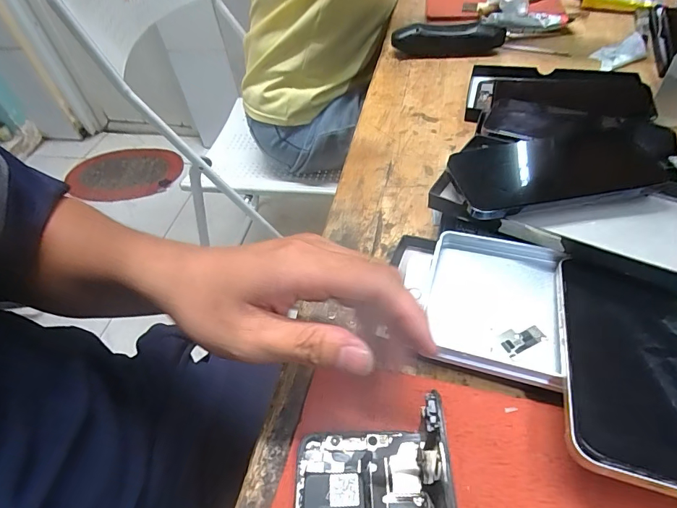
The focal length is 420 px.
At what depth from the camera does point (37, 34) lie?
143.3cm

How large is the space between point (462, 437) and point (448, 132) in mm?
317

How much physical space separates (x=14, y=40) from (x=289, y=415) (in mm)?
1755

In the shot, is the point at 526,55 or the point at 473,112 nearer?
the point at 473,112

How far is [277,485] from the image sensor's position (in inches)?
9.31

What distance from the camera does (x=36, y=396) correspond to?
29.5 cm

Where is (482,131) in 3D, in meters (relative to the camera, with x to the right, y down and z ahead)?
(0.134, -0.114, 0.386)

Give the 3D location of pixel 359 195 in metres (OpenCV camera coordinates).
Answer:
(0.020, -0.055, 0.391)

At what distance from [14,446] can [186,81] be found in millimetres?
1448

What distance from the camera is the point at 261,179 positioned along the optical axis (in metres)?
0.89

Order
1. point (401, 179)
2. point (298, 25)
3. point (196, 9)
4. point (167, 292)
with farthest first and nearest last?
point (196, 9) → point (298, 25) → point (401, 179) → point (167, 292)

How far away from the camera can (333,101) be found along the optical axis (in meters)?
0.75

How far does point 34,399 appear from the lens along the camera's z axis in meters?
0.29

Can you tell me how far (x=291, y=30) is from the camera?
664 millimetres

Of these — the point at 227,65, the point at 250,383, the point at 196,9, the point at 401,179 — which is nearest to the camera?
the point at 401,179

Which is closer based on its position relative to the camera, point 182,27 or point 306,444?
point 306,444

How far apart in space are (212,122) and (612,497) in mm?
1599

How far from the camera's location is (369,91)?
0.53m

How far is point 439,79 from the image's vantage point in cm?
51.3

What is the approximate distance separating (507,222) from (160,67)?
1491mm

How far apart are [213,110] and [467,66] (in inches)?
47.60

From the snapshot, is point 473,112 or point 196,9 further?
point 196,9

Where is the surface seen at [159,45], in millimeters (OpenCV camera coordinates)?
(-595, -692, 1382)
